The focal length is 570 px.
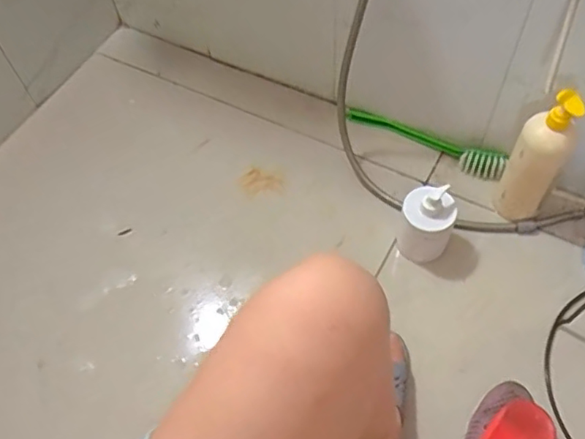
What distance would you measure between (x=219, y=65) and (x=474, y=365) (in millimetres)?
780

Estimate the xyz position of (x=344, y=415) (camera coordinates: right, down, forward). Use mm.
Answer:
(38, 143, 419)

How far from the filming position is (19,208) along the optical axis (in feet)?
3.495

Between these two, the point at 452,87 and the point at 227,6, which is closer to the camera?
the point at 452,87

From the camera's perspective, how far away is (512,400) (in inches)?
31.01

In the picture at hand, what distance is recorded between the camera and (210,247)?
1004 millimetres

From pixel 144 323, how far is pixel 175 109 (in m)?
0.451

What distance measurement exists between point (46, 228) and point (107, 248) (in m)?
0.135

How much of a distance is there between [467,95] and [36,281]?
0.808 m

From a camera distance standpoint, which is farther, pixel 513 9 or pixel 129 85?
pixel 129 85

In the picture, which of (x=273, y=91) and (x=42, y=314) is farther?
(x=273, y=91)

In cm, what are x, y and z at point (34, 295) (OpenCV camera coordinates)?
(-43.5, 12.7, 96.4)

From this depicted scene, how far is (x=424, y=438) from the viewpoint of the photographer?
0.842 m

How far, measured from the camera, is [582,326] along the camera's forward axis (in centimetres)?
89.8

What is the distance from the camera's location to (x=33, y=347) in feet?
2.984

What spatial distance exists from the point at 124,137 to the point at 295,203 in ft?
1.225

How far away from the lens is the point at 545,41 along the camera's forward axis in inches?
33.13

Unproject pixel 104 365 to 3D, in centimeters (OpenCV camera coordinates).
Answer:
(-29.9, 23.2, 91.0)

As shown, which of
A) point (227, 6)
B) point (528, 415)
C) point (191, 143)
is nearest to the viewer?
point (528, 415)

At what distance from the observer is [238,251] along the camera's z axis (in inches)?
39.33

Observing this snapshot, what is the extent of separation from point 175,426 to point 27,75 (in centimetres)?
100.4

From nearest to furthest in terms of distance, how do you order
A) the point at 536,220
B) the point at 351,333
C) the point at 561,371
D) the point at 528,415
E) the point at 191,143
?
the point at 351,333, the point at 528,415, the point at 561,371, the point at 536,220, the point at 191,143

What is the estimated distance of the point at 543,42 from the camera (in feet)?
2.776
